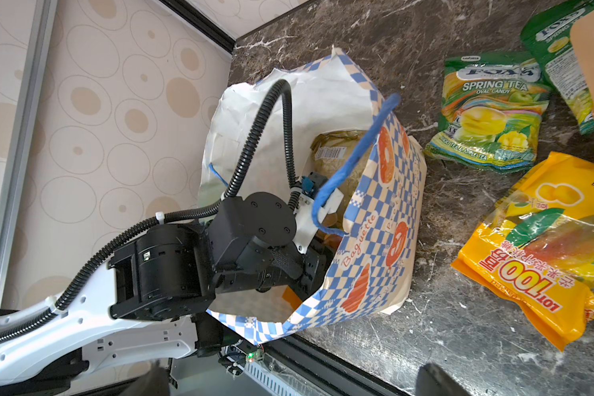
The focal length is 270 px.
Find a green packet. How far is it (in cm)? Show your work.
Position in the image: (495, 102)
Opposite edges: (477, 167), (503, 53)
Span in the image = √((503 − 477)² + (167 − 53)²) = 117 px
Physical span ≈ 15.4 cm
Depth = focal length × physical span / span in the image = 270 × 15.4 / 117 = 35.5 cm
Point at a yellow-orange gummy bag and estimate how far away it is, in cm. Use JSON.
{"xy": [571, 246], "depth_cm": 27.0}
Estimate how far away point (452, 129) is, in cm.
36.7
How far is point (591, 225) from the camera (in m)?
0.257
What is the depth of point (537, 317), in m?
0.288
